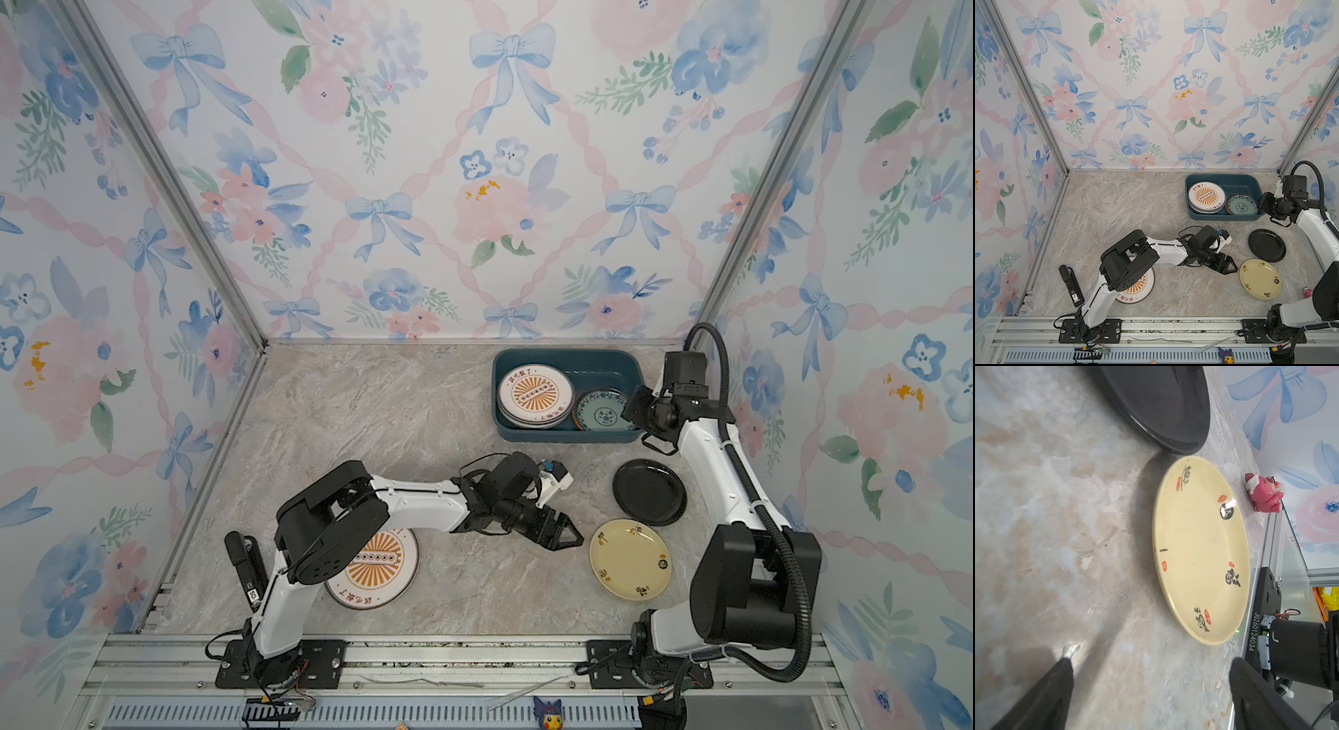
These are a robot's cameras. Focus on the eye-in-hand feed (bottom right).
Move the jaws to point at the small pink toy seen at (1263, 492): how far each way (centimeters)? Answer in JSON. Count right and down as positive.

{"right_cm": 15.5, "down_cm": -2.0}

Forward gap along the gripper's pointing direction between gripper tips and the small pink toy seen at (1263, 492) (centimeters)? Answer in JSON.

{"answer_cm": 23.2}

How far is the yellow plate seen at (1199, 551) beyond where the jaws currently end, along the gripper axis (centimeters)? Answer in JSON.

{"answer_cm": 11.7}

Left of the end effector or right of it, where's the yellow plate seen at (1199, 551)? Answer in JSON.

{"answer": "right"}

